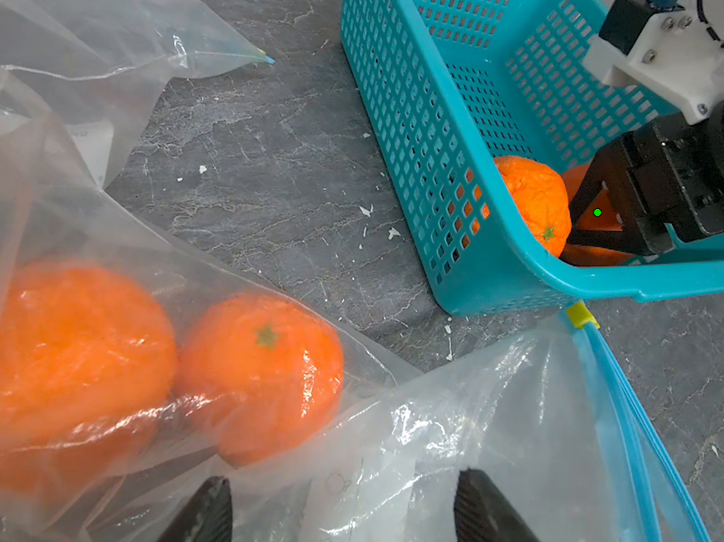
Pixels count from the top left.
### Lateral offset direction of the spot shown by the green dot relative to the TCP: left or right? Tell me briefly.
From what I can see, right.

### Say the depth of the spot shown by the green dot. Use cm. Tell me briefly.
I'd estimate 27.1 cm.

